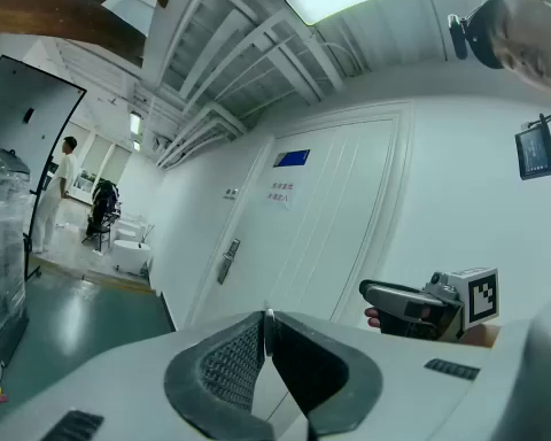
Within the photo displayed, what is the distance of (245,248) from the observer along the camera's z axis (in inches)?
43.83

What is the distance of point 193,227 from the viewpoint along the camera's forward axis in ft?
6.025

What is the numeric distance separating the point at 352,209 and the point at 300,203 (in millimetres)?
299

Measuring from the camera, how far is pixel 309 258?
2.556 feet

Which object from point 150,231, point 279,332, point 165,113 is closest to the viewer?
point 279,332

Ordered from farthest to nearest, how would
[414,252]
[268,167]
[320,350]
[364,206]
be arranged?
[268,167], [364,206], [414,252], [320,350]

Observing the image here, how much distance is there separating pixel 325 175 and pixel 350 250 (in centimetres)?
43.4

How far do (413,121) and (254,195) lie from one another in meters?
1.068

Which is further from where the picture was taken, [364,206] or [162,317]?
[162,317]

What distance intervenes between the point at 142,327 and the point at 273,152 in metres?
2.048

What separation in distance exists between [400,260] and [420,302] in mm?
450

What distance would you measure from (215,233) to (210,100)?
1.339 m

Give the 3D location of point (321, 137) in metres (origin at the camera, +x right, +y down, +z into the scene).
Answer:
(0.295, -0.526, 1.027)

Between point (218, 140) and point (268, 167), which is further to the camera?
point (218, 140)

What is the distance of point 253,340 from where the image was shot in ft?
0.273

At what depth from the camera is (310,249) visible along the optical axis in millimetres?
795

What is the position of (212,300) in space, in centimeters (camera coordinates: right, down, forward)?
(-45.3, 58.2, 113.8)

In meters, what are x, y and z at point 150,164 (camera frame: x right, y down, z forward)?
(-3.673, -1.705, 4.336)

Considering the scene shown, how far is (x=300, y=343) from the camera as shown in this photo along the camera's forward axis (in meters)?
0.075

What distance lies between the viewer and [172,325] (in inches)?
55.75

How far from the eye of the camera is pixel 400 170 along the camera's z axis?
639 mm

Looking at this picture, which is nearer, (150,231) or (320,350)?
(320,350)

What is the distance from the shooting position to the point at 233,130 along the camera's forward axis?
185.5 centimetres
